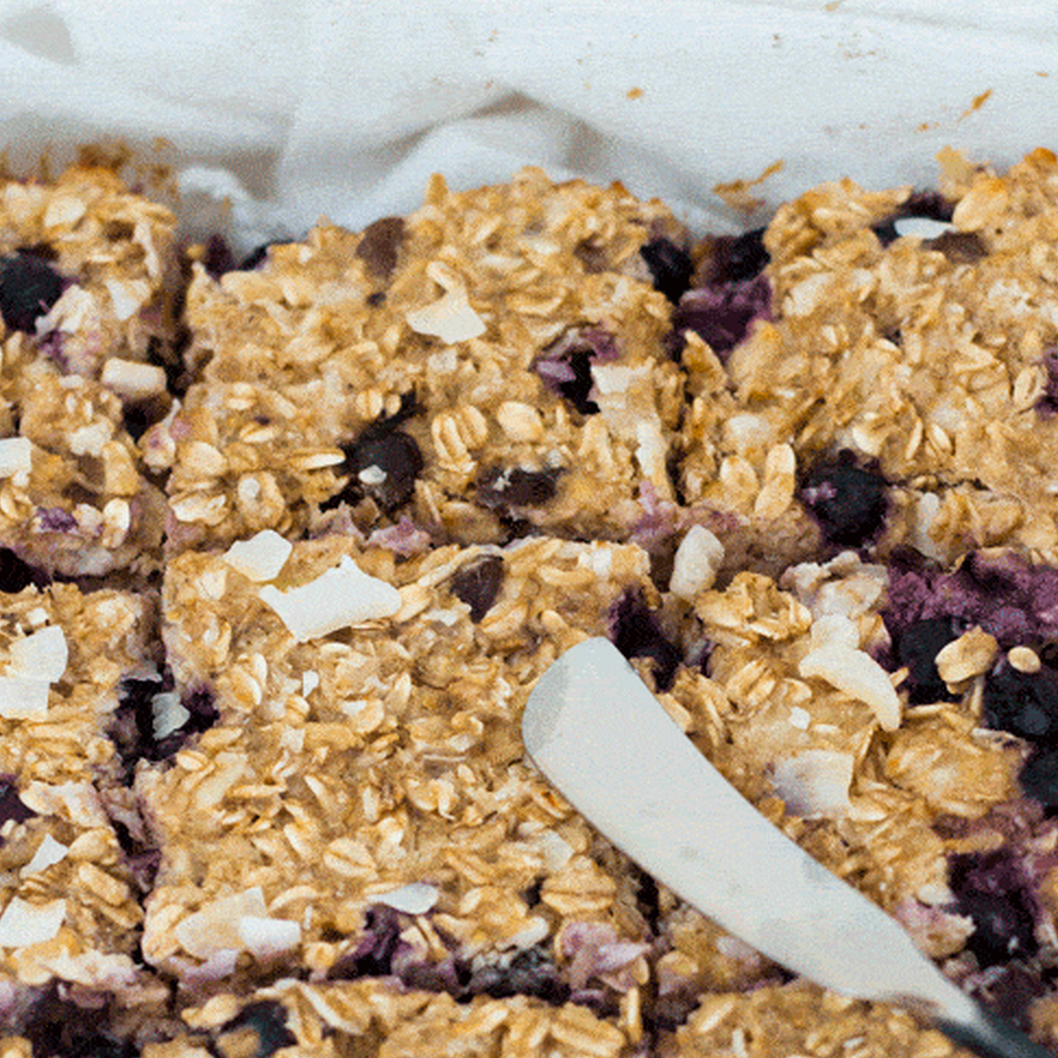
The 3D distance between the coconut flake at (332, 600) and the blueberry at (993, 908) comes to 3.8 inches.
The distance between the lens and the blueberry at (993, 908) is 12.8 inches.
Measured end to end, the blueberry at (993, 908) is approximately 0.5 inches.
The overall length of the coconut flake at (332, 600) works out to 0.7 inches.
To grasp the coconut flake at (332, 600), the gripper must open about 0.3 inches.
Along the camera's viewing axis, the coconut flake at (332, 600) is 13.7 inches out.
